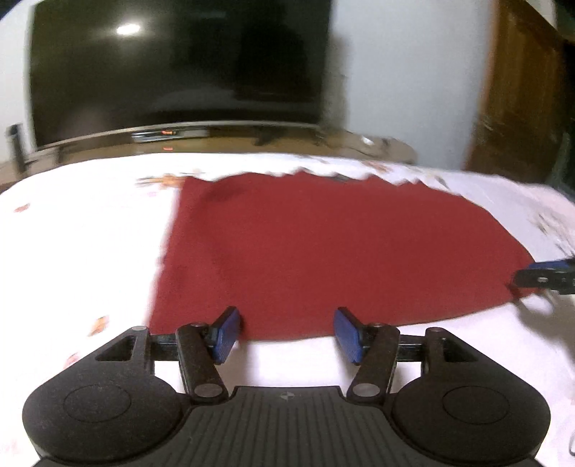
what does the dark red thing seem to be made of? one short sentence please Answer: it seems to be made of soft fabric.
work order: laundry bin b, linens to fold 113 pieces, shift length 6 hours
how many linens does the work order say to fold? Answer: 113 pieces
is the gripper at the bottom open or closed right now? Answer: it's open
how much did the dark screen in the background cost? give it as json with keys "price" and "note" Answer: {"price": null, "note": "can't tell the price from the photo"}
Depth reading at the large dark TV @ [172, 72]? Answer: 710mm
